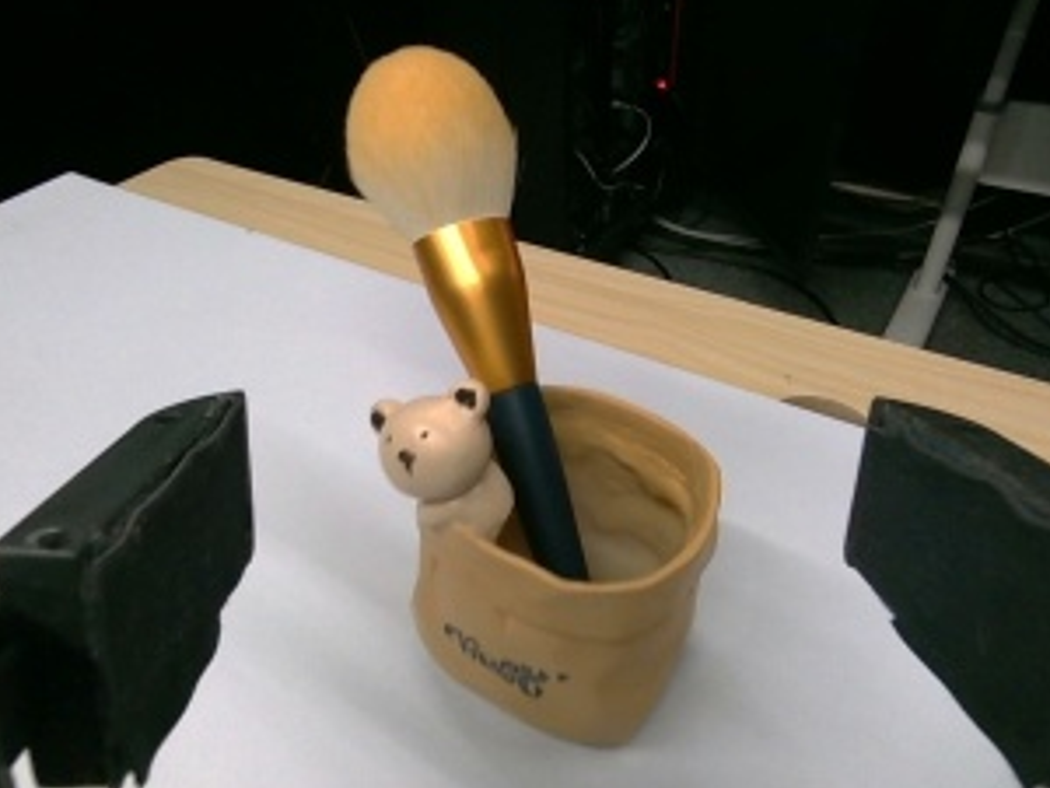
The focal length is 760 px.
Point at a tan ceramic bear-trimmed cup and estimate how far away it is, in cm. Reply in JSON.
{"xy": [565, 646], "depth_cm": 18.4}
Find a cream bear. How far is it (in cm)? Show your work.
Location: (442, 471)
Edges: (427, 396), (457, 519)
Size in pixels = sqrt((457 - 427)^2 + (519 - 396)^2) = 127 px
True size: about 3.0 cm
Depth = focal length * true size / size in pixels = 760 * 3.0 / 127 = 18.0 cm
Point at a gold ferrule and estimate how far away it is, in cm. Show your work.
Location: (467, 257)
Edges: (459, 222), (501, 389)
Size in pixels = sqrt((501 - 459)^2 + (389 - 222)^2) = 172 px
True size: about 4.5 cm
Depth = focal length * true size / size in pixels = 760 * 4.5 / 172 = 19.9 cm
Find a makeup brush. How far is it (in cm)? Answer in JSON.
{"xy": [432, 138], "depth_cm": 19.2}
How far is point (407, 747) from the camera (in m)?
0.216
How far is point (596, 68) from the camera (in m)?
1.399
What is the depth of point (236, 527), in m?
0.089
